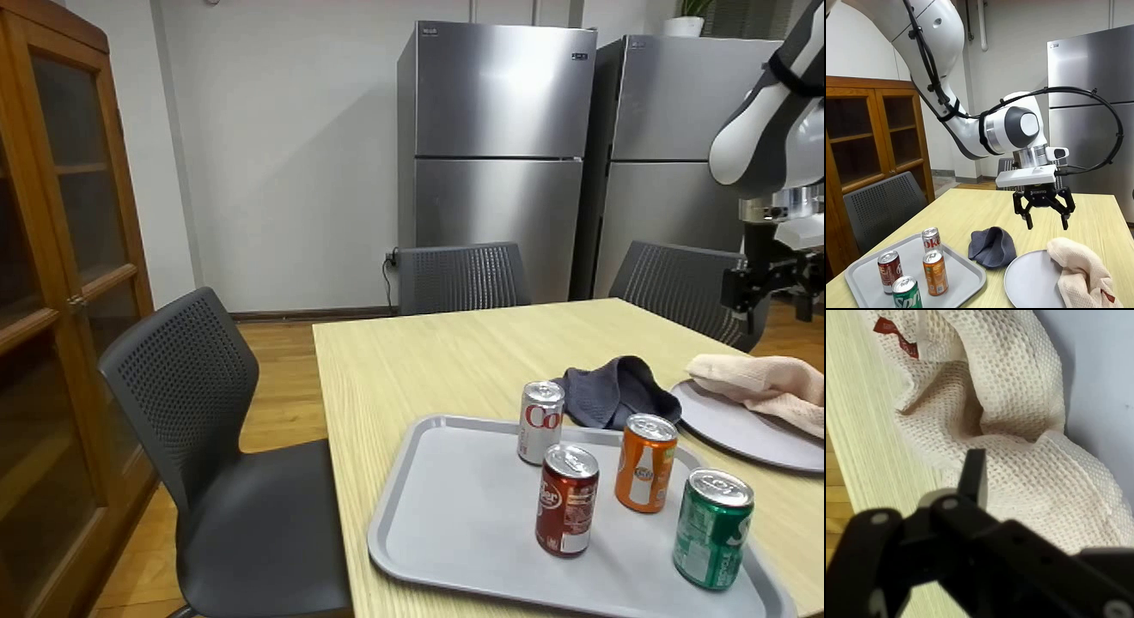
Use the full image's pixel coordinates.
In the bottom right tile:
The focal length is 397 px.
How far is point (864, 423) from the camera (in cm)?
36.5
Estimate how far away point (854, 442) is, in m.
0.37
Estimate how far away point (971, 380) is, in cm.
32.0
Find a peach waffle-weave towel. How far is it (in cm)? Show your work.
Pixel: (1021, 357)
Endpoints: (899, 429), (1058, 355)
Size in the image = sqrt((1058 - 899)^2 + (429 - 355)^2) = 175 px
Actual size: about 12.6 cm
Distance = focal length * actual size / size in the image = 397 * 12.6 / 175 = 28.6 cm
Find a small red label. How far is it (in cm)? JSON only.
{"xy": [886, 327], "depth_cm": 27.9}
